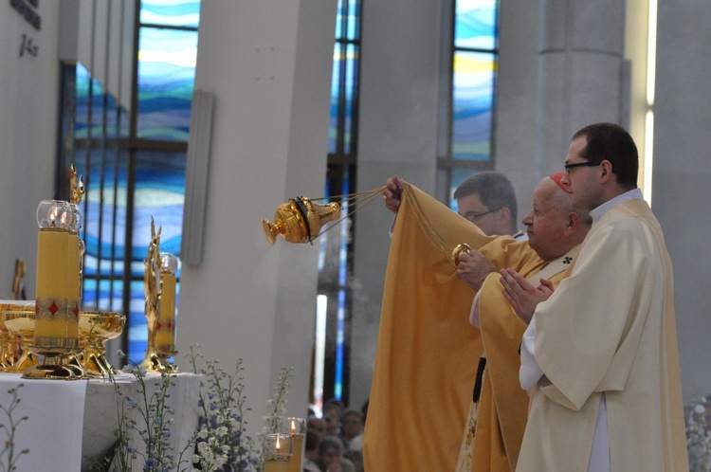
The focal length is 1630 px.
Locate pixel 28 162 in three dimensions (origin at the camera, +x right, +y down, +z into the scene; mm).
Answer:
(-2701, -608, 13445)

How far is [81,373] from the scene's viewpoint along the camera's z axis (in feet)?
12.0

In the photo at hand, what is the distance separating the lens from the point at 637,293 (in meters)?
4.35

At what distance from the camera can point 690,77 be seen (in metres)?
10.9

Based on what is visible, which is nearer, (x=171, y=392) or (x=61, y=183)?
(x=171, y=392)

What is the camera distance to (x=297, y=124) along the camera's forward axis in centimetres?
1002

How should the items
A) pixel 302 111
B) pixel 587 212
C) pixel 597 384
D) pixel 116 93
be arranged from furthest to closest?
1. pixel 116 93
2. pixel 302 111
3. pixel 587 212
4. pixel 597 384

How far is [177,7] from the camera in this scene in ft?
62.1

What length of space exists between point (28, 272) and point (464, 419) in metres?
8.06

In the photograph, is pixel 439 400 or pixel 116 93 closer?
pixel 439 400

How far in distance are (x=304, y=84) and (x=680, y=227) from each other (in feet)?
9.00

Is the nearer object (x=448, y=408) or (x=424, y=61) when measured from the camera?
(x=448, y=408)

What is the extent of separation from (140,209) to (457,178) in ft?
22.7

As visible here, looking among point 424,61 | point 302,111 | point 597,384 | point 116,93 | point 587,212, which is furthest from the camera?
point 116,93

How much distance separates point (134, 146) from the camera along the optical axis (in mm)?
18472

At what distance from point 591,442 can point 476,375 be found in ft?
4.70

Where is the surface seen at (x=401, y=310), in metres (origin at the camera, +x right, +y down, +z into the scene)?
(0.17, 0.28, 6.03)

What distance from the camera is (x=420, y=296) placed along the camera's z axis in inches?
239

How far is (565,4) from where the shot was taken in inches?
461

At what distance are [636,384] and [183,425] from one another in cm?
137

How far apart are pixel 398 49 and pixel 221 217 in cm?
359

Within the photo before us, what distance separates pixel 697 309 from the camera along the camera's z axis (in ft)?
35.0

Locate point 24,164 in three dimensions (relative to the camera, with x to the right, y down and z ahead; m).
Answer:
(-2.69, -0.58, 13.22)
